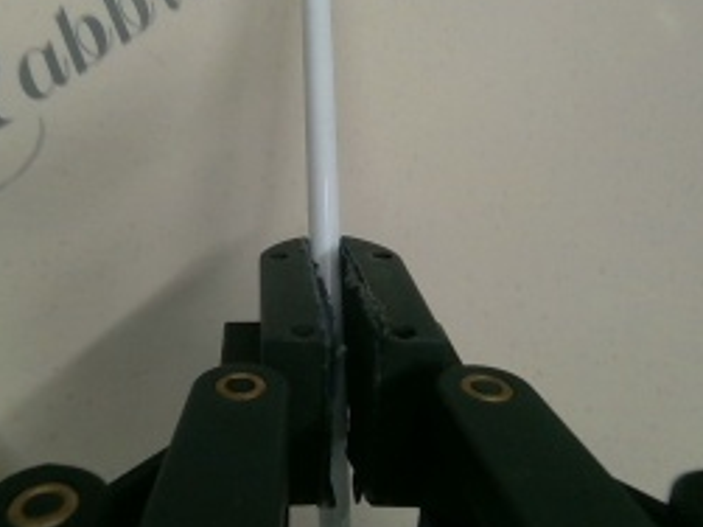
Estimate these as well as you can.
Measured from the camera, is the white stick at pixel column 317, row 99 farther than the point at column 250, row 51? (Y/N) N
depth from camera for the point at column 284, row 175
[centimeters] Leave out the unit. 13.9
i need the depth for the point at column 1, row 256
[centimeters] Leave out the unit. 11.3
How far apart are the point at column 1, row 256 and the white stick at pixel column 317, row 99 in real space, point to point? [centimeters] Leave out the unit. 7.1
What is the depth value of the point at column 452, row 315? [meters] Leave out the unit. 0.141
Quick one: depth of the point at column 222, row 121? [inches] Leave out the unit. 5.5
